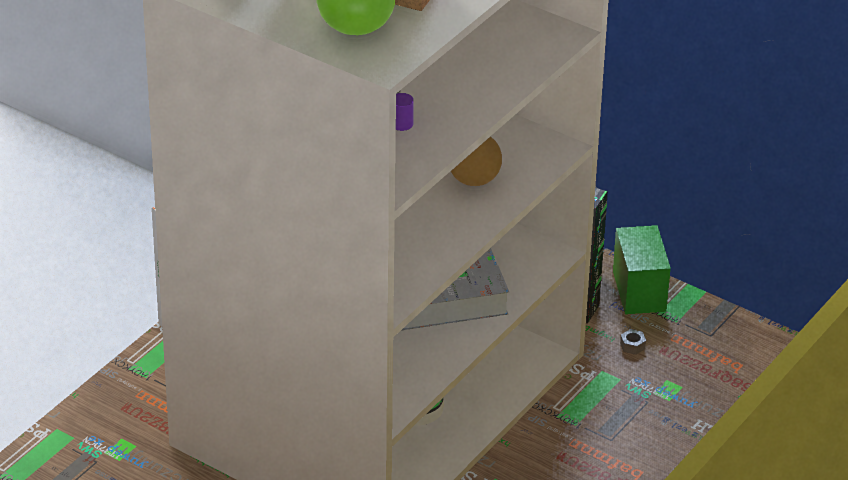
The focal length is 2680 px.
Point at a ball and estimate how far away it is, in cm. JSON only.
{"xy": [480, 164], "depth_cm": 274.8}
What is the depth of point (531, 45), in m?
2.73
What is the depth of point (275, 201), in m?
2.59
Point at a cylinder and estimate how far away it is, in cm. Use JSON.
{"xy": [404, 111], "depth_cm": 259.9}
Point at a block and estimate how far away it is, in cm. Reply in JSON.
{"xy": [641, 269], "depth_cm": 305.8}
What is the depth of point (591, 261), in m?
3.02
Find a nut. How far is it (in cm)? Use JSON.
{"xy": [633, 342], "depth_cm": 303.6}
